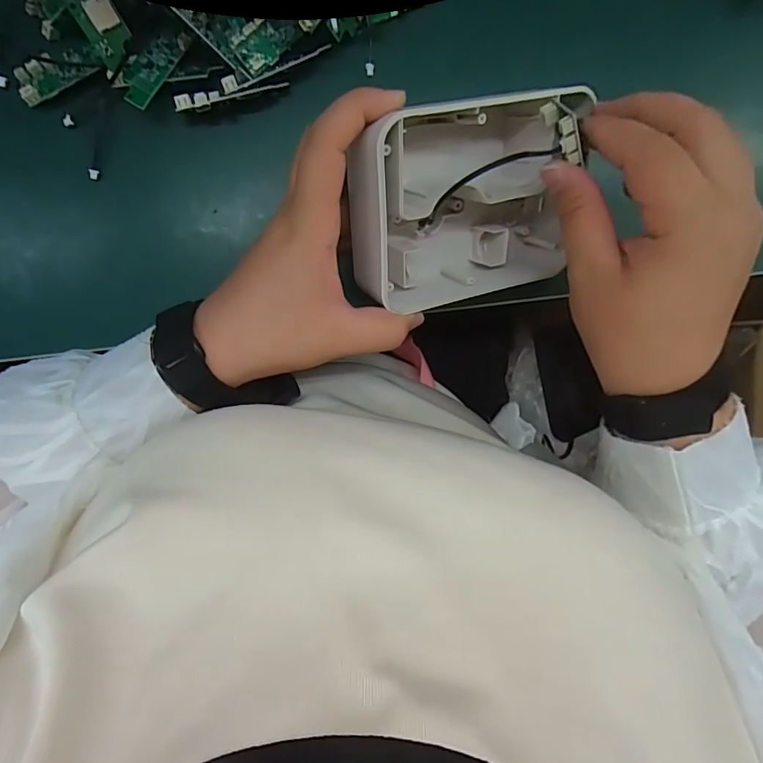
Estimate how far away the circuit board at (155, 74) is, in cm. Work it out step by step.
Opposite edges: (183, 30), (129, 104)
Actual span ≈ 5.4 cm
Span in pixels = sqrt((183 - 129)^2 + (104 - 30)^2) = 92 px
Focal length ≈ 480 px
Depth = focal length * actual span / span in pixels = 480 * 5.4 / 92 = 28.2 cm
